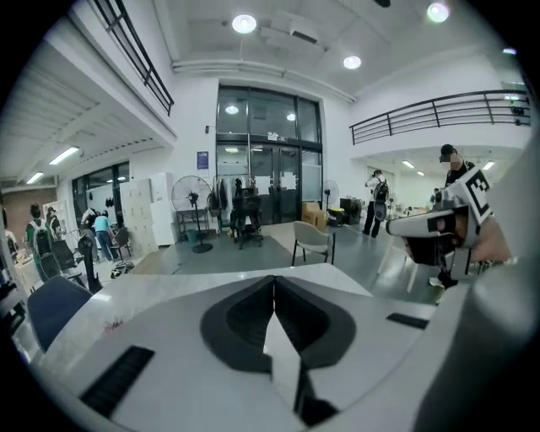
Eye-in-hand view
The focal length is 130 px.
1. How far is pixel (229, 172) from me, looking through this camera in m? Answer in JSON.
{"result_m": 3.2}
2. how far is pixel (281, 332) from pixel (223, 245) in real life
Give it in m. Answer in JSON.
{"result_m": 2.4}
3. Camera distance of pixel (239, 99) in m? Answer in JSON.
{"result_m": 2.8}
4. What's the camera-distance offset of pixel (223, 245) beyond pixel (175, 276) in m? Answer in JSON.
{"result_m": 1.9}
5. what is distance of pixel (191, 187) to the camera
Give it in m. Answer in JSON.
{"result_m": 2.1}
